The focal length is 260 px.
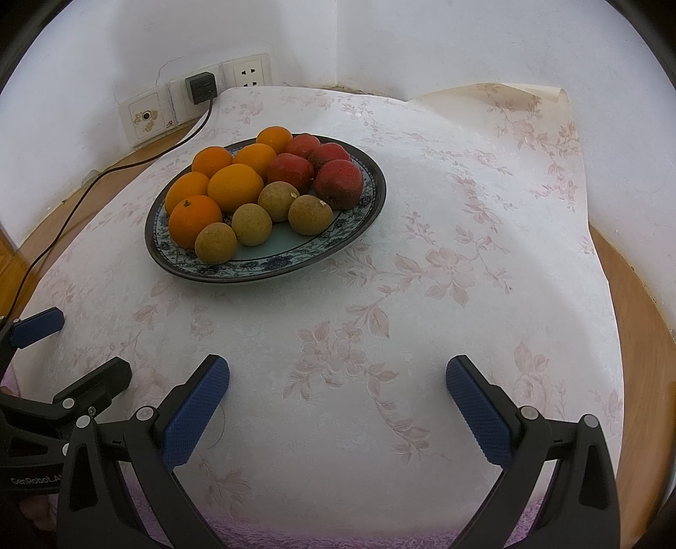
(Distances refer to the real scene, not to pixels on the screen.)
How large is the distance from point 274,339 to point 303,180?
0.102m

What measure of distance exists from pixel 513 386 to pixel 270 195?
17.1 centimetres

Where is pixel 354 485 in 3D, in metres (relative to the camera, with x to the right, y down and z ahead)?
(0.006, 0.081, 0.082)

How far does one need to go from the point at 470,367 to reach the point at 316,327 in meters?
0.073

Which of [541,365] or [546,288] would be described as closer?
[541,365]

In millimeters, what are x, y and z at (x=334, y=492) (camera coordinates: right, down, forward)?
(-2, 84, 80)

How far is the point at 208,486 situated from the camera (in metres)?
0.076

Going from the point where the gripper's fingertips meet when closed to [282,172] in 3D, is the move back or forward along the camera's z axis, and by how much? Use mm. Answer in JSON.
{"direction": "forward", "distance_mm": 27}

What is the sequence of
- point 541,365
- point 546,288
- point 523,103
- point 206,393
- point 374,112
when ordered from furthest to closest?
point 374,112 > point 523,103 > point 546,288 > point 541,365 > point 206,393

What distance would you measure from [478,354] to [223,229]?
0.486ft

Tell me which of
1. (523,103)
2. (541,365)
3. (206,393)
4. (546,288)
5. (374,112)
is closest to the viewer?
(206,393)

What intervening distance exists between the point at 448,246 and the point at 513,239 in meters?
0.065

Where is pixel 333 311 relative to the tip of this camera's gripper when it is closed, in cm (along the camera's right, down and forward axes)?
(-0.4, -2.3, 0.1)

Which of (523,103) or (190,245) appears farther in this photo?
(523,103)

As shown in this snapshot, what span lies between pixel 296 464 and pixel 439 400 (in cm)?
6.8

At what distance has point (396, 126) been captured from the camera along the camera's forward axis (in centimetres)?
28.0

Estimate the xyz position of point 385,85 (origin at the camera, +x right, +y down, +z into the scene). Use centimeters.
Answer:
(8.2, -35.2, 35.3)

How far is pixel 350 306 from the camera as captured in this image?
0.131 metres

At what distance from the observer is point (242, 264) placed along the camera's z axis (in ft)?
0.451

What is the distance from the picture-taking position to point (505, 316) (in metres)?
0.127

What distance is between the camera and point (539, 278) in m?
0.144

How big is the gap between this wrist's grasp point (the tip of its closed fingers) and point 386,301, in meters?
0.037

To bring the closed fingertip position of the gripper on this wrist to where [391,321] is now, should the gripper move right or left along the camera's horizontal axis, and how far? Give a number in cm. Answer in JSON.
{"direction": "right", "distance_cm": 2.5}

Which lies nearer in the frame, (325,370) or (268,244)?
(325,370)

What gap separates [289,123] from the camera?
276 millimetres

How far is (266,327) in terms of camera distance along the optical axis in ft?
0.406

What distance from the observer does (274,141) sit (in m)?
0.184
